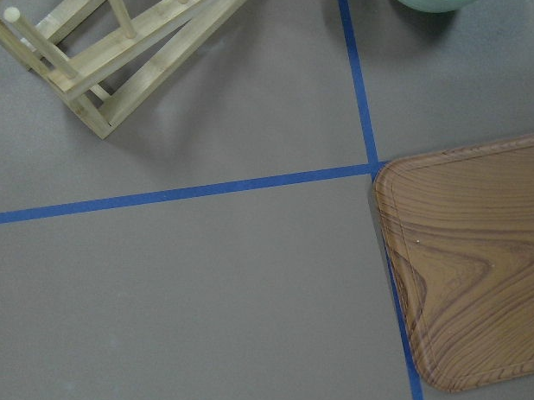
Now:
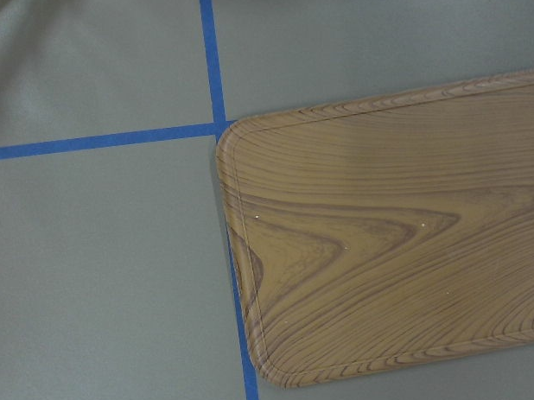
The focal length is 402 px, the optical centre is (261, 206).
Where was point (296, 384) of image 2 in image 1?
[460, 388]
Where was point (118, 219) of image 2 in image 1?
[294, 248]
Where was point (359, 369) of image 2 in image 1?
[514, 371]
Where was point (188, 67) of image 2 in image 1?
[345, 119]
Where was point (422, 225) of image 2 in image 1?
out of view
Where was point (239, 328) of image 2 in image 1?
[405, 341]
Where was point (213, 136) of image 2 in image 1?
[369, 175]
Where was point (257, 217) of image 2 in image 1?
[417, 241]
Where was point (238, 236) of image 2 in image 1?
[402, 258]
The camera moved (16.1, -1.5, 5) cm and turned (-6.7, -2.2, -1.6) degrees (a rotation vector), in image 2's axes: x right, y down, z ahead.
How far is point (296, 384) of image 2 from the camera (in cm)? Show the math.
Same point in image 1: (460, 388)
Lens distortion: small
With the camera's turn undone = (460, 388) rotated by (6.7, 2.2, 1.6) degrees = (466, 342)
Shift in x = 466 - 296 = 170 px
Pixels from centre = 466 - 261 = 205 px
Depth = (focal length * move right - pixels from centre * move ahead) / shift = (402 * 16.1 - 205 * 5) / 170 = (6472.2 - 1025) / 170 = 5447.2 / 170 = 32.0 cm
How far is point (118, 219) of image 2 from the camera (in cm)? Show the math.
Same point in image 1: (294, 248)
Lens distortion: small
With the camera's turn undone = (294, 248) rotated by (6.7, 2.2, 1.6) degrees = (309, 202)
Shift in x = 309 - 118 = 191 px
Pixels from centre = 309 - 261 = 48 px
Depth = (focal length * move right - pixels from centre * move ahead) / shift = (402 * 16.1 - 48 * 5) / 191 = (6472.2 - 240) / 191 = 6232.2 / 191 = 32.6 cm
